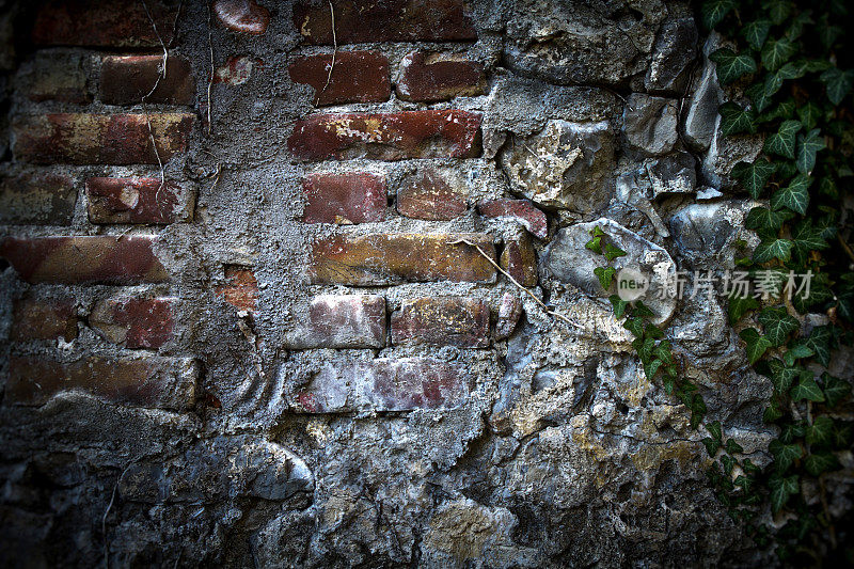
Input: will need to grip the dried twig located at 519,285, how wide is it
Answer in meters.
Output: Around 0.005 m
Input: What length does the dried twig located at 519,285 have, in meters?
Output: Around 0.192 m
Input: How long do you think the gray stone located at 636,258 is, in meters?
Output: Around 0.159 m
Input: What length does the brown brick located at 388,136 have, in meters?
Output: Around 0.240 m
